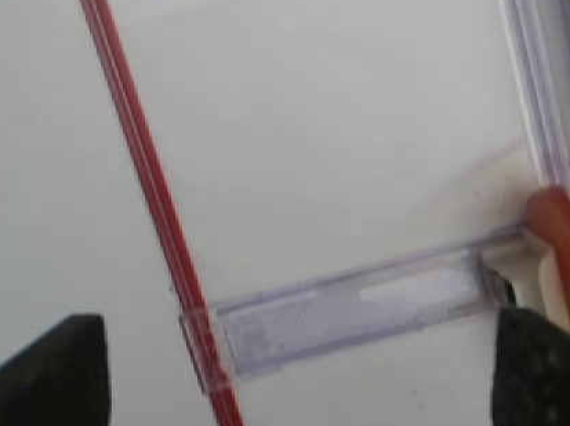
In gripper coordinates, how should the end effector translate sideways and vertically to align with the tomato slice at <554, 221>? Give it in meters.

right 0.092 m and down 0.023 m

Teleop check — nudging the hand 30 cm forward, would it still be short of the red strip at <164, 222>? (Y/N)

N

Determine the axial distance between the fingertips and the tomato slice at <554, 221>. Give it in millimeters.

119 mm

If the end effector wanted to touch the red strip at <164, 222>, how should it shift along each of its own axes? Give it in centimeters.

left 5.7 cm, down 4.5 cm and forward 17.1 cm

